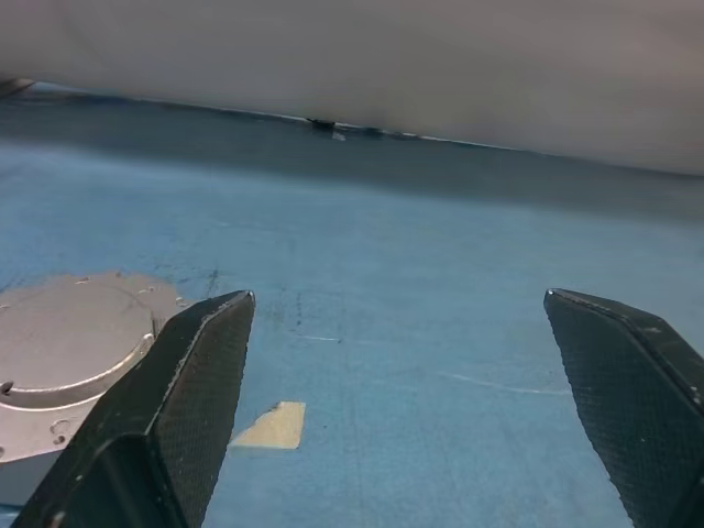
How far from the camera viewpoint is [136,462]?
0.059 meters

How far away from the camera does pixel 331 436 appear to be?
19.7 centimetres

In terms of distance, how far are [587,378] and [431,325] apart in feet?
0.625

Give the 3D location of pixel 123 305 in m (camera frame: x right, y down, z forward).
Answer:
(-0.098, 0.014, 0.184)

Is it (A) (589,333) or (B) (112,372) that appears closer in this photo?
(A) (589,333)

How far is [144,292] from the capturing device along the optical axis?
7.78 inches

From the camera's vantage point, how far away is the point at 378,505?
6.77 inches

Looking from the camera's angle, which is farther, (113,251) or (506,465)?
(113,251)

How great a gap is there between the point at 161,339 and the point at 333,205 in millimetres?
345

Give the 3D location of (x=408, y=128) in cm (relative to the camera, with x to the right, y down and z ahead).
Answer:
(7.9, -20.4, 61.0)

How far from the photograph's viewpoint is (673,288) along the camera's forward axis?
372 mm

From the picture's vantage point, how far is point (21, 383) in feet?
0.479

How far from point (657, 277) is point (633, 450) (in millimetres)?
387

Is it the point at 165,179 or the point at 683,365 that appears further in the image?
the point at 165,179

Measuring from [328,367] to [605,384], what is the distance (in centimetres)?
16.6

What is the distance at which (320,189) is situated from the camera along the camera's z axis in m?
0.437

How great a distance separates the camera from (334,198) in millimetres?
424
